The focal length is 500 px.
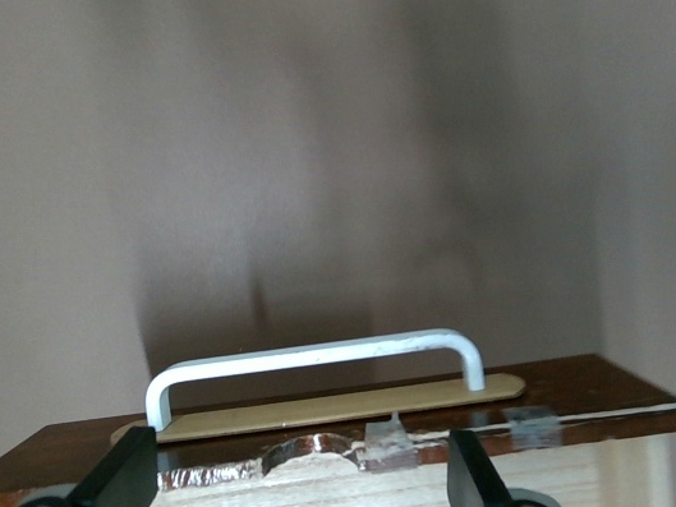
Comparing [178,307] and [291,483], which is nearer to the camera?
[291,483]

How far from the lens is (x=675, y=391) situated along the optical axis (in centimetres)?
39.4

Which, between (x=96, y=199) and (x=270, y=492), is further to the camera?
(x=96, y=199)

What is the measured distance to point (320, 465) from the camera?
0.222 meters

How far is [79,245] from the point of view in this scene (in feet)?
1.239

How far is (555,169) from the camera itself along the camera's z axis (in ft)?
1.215

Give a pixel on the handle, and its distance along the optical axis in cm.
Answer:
(320, 359), 24.5 cm

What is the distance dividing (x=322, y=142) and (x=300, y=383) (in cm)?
18.8

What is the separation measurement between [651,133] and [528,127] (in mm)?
92

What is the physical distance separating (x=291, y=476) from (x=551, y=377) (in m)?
0.139

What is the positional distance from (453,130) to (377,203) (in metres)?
0.077

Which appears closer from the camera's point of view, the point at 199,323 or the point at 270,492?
the point at 270,492

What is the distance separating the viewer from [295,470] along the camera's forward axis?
224 mm

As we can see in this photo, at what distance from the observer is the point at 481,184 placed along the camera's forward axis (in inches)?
14.63

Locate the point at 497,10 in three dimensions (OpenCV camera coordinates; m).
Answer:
(0.115, -0.175, 0.355)

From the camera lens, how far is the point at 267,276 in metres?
0.381

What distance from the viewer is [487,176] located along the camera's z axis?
1.217ft

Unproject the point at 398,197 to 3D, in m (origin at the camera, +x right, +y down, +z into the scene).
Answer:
(0.045, -0.042, 0.373)
